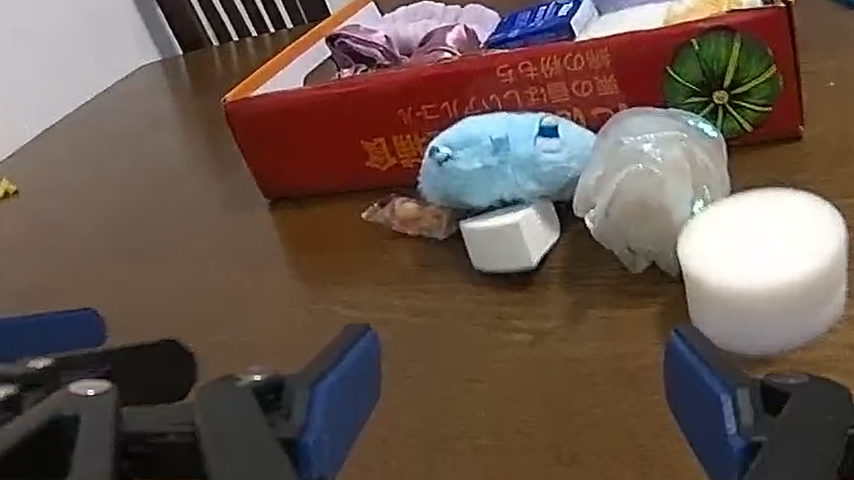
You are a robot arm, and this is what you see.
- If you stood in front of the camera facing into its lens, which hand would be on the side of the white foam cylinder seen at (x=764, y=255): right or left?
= left
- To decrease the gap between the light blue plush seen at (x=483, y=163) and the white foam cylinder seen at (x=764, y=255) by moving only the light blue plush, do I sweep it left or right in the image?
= right
